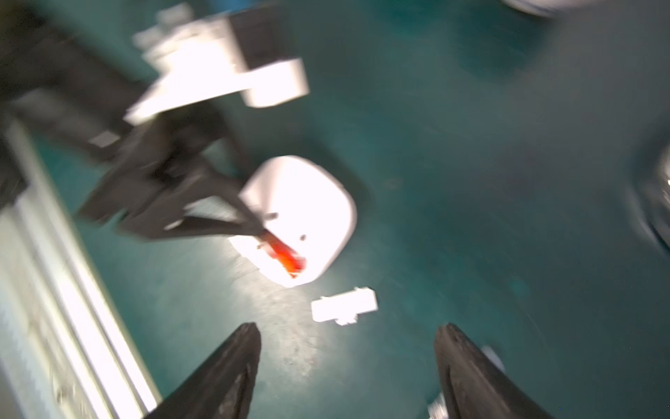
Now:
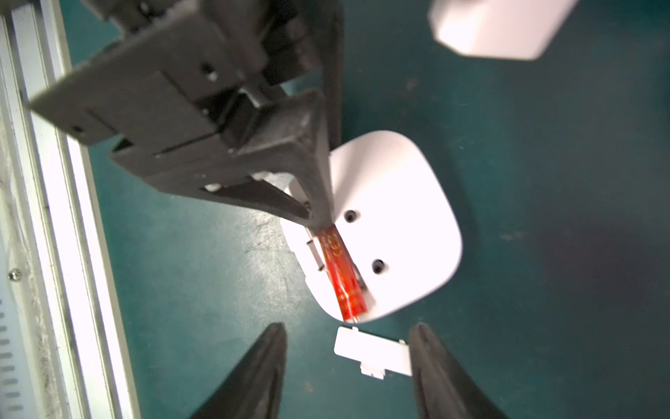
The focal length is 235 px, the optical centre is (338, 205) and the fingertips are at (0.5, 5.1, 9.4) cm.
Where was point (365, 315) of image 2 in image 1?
[304, 271]
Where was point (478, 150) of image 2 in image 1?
[348, 143]
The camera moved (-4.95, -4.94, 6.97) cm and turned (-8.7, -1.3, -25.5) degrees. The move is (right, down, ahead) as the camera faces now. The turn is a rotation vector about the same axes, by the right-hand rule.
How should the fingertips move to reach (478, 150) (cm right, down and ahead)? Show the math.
Match in image 1: (348, 143)
Lens distortion: small
Without the rotation = (348, 143) rotated by (8.7, 1.3, 25.5) degrees = (389, 116)
Parallax in x = 389 - 478 = -89 px
Pixels from centre = 389 - 338 = 51 px
Depth = (focal length · move right - pixels from centre · move ahead) / parallax = (235 · (-4.95) - 51 · 6.97) / (-89) = (-1163.25 - 355.47) / (-89) = -1518.72 / (-89) = 17.1 cm
Right of the camera ≈ 10.2 cm
Down from the camera ≈ -3.8 cm
Offset = (right, down, depth) - fingertips = (10.2, -3.8, 17.1) - (0.5, 5.1, 9.4) = (9.7, -8.9, 7.7) cm
Between the fingers? no
